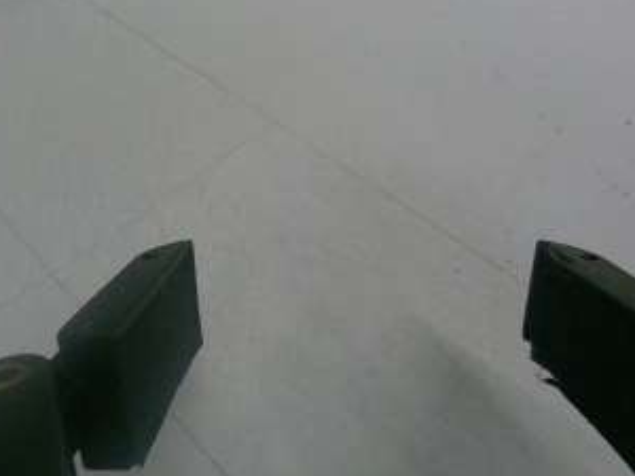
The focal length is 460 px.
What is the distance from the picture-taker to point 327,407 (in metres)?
0.116

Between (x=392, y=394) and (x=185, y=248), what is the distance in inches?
2.56

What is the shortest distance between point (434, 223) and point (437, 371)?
49mm

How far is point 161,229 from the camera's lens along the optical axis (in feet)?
0.484

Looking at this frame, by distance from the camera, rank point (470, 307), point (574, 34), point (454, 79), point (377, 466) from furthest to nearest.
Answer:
point (574, 34)
point (454, 79)
point (470, 307)
point (377, 466)

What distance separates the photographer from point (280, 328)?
0.128 m

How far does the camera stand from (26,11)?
0.221 m

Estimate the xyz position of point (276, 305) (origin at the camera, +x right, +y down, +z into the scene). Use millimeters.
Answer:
(-12, 19, 132)

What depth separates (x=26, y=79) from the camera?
191 mm

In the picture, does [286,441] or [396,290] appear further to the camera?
[396,290]

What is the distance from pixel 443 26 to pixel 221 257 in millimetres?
155

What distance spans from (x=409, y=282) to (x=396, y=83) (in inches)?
3.70

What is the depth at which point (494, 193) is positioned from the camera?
0.156 metres

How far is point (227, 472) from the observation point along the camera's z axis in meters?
0.107

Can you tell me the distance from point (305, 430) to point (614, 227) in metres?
0.118

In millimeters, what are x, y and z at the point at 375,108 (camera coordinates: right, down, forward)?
(23, -51, 181)

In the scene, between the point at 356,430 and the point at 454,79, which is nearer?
the point at 356,430

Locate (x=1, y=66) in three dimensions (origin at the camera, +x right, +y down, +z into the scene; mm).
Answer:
(-135, -73, 196)

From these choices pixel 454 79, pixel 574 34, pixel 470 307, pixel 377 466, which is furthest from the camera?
pixel 574 34

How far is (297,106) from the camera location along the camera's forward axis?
0.181m

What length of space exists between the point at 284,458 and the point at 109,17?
0.212 m

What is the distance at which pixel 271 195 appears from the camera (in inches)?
6.12

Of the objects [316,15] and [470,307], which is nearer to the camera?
[470,307]
